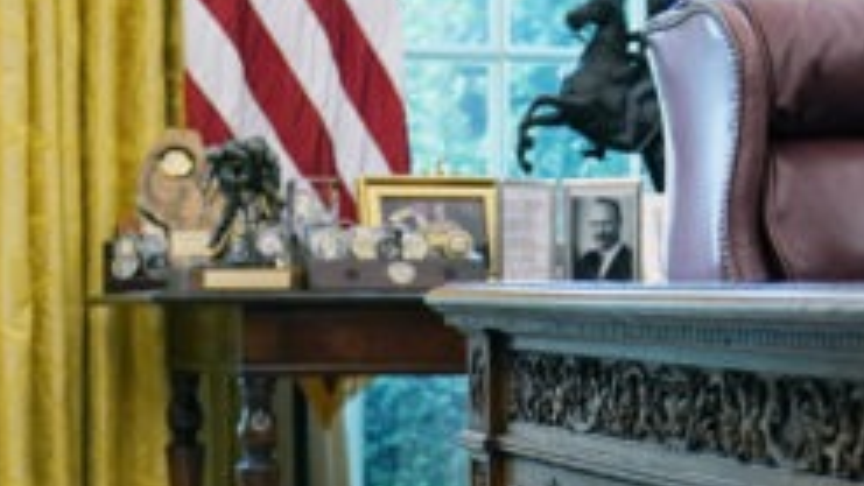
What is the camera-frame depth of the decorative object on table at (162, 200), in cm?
401.2
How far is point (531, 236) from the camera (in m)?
4.01
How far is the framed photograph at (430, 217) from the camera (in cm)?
408.2
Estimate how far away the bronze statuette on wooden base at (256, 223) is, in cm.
392.6
